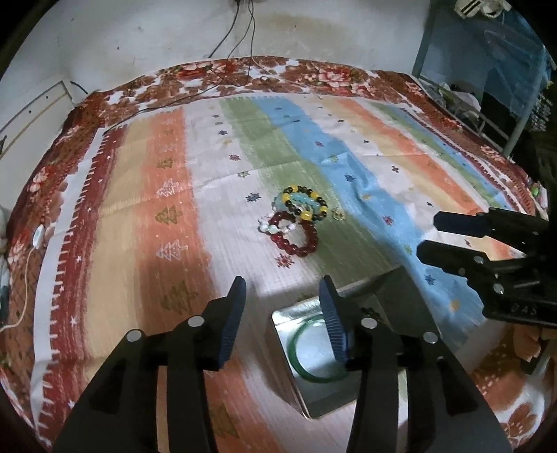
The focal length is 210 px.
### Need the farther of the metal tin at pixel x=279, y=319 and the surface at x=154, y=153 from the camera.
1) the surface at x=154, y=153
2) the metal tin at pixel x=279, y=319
1) the surface at x=154, y=153

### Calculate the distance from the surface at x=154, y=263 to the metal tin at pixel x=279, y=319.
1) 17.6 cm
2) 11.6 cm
1) 17.6 cm

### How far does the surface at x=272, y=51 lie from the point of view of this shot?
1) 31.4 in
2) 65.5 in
1) 31.4 in

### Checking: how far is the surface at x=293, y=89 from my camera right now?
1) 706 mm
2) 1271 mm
1) 706 mm

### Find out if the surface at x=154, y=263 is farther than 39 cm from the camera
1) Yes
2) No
2) No

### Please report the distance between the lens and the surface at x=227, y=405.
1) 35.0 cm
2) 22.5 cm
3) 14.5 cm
3) 14.5 cm

